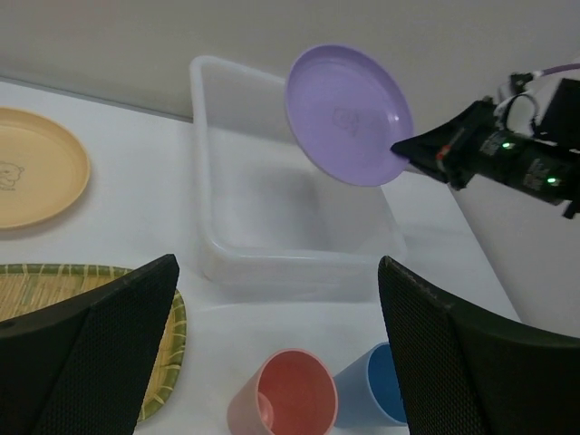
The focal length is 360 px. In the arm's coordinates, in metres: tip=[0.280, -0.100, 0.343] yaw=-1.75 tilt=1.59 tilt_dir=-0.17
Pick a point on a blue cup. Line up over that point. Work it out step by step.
Blue cup: at (367, 385)
Where the gripper would land: (148, 417)
Error right in the picture ≈ 0.197 m
Error up in the picture ≈ 0.029 m
Picture right, in the arm's axes = (cos(yaw), sin(yaw)) = (cos(-1.75), sin(-1.75)) = (-0.178, -0.984)
Picture up, in the arm's axes = (-sin(yaw), cos(yaw)) = (0.984, -0.178)
Move = error right · picture right + error up · picture up = 0.197 · (-0.178, -0.984) + 0.029 · (0.984, -0.178) = (-0.007, -0.199) m
Goal = tip + move = (0.280, -0.100) + (-0.007, -0.199) = (0.273, -0.299) m
Length of the move = √((-0.007)² + (-0.199)²) = 0.199 m
Lined up before moving (within 0.02 m)? 0.199 ≥ 0.02, so no
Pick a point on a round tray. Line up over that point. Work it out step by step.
Round tray: at (39, 285)
Where the gripper would land: (148, 417)
Error right in the picture ≈ -0.148 m
Error up in the picture ≈ 0.107 m
Picture right, in the arm's axes = (cos(yaw), sin(yaw)) = (cos(-1.75), sin(-1.75)) = (-0.178, -0.984)
Picture up, in the arm's axes = (-sin(yaw), cos(yaw)) = (0.984, -0.178)
Move = error right · picture right + error up · picture up = -0.148 · (-0.178, -0.984) + 0.107 · (0.984, -0.178) = (0.132, 0.127) m
Goal = tip + move = (0.280, -0.100) + (0.132, 0.127) = (0.412, 0.027) m
Length of the move = √(0.132² + 0.127²) = 0.183 m
Lined up before moving (within 0.02 m)? 0.183 ≥ 0.02, so no
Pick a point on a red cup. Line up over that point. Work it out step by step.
Red cup: at (288, 399)
Where the gripper would land: (148, 417)
Error right in the picture ≈ 0.140 m
Error up in the picture ≈ 0.024 m
Picture right, in the arm's axes = (cos(yaw), sin(yaw)) = (cos(-1.75), sin(-1.75)) = (-0.178, -0.984)
Picture up, in the arm's axes = (-sin(yaw), cos(yaw)) = (0.984, -0.178)
Move = error right · picture right + error up · picture up = 0.140 · (-0.178, -0.984) + 0.024 · (0.984, -0.178) = (-0.001, -0.142) m
Goal = tip + move = (0.280, -0.100) + (-0.001, -0.142) = (0.279, -0.242) m
Length of the move = √((-0.001)² + (-0.142)²) = 0.142 m
Lined up before moving (within 0.02 m)? 0.142 ≥ 0.02, so no
